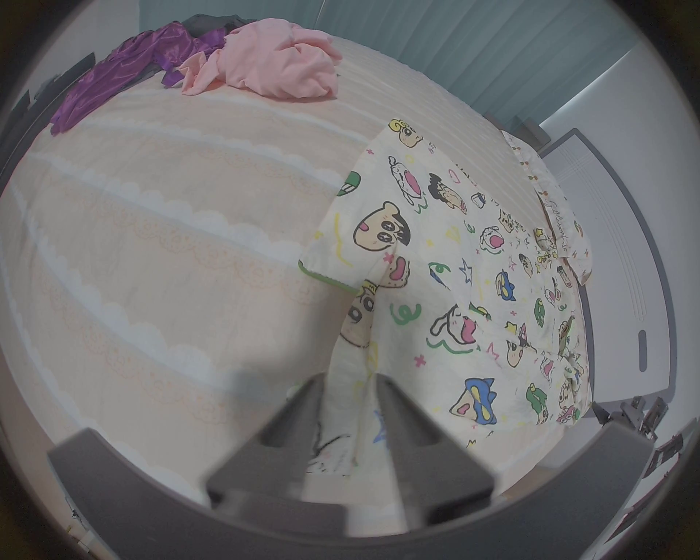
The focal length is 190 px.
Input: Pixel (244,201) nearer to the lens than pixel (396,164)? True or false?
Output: True.
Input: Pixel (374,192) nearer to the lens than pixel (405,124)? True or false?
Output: True.
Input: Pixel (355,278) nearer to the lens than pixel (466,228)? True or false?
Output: True.
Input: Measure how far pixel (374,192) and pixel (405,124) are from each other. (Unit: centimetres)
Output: 14.0
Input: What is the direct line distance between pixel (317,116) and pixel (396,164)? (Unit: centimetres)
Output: 10.6
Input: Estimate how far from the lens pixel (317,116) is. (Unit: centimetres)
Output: 16.8
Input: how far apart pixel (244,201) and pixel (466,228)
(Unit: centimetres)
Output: 21.6
